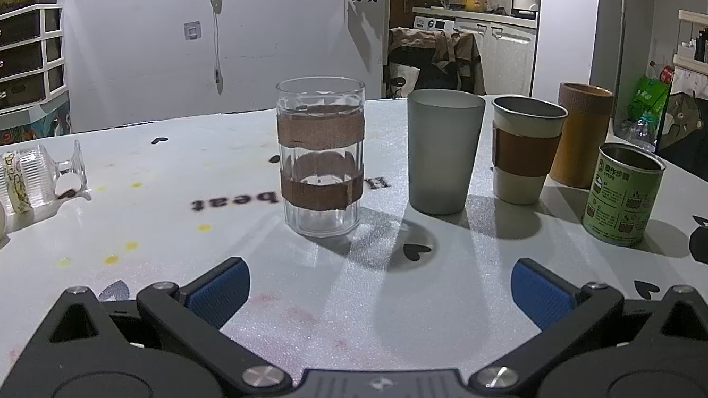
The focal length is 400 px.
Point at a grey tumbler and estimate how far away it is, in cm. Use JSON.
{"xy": [444, 120], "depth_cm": 34.5}
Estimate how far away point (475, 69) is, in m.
1.60
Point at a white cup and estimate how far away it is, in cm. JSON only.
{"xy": [527, 125], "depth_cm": 36.6}
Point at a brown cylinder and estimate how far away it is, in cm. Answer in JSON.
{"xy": [589, 103], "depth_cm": 41.2}
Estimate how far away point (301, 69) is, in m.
1.29
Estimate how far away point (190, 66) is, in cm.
115.3
